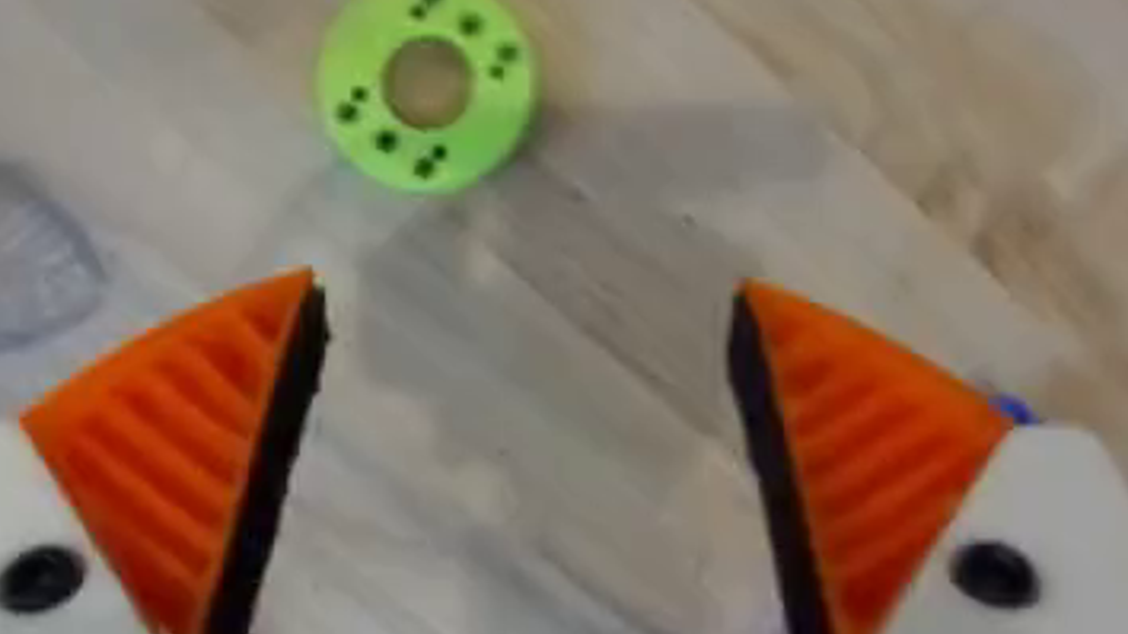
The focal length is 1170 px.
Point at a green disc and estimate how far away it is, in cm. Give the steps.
Pixel: (425, 7)
Endpoints: (348, 4), (506, 162)
Span in the image = sqrt((506 - 348)^2 + (162 - 4)^2) = 223 px
Real span: about 8.9 cm
Depth = focal length * real span / span in the image = 1170 * 8.9 / 223 = 46.7 cm
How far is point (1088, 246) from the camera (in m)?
0.521
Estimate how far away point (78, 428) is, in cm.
17.1
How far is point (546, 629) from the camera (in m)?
0.527
